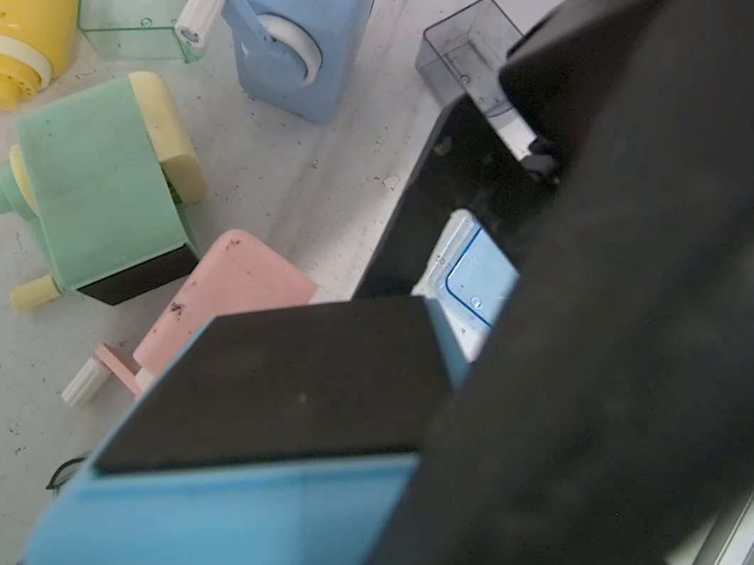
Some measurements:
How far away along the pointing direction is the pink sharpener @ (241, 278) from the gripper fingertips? approx. 9.3 centimetres
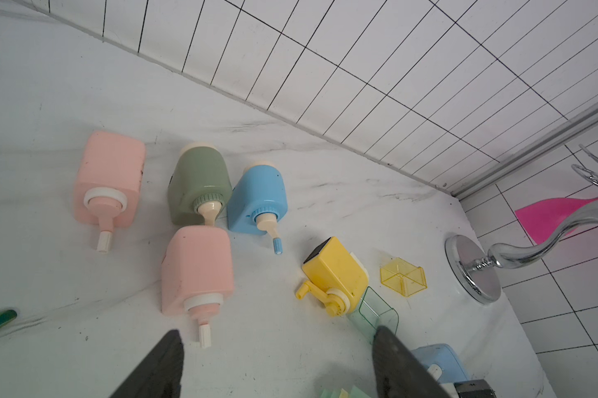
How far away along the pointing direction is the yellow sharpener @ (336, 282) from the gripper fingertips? approx. 21.2 centimetres
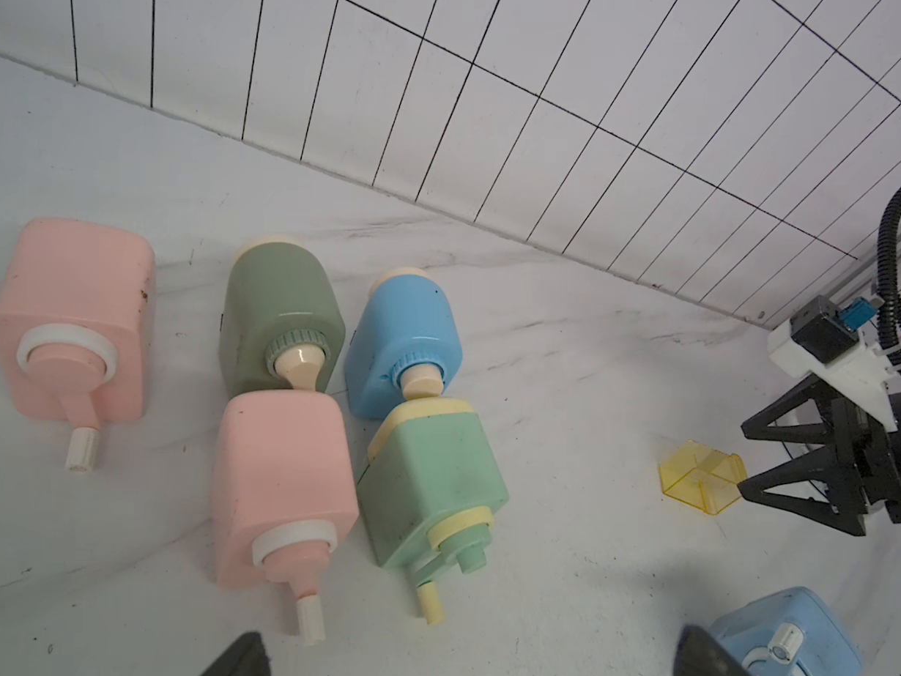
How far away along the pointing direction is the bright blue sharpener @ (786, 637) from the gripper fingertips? approx. 11.3 centimetres
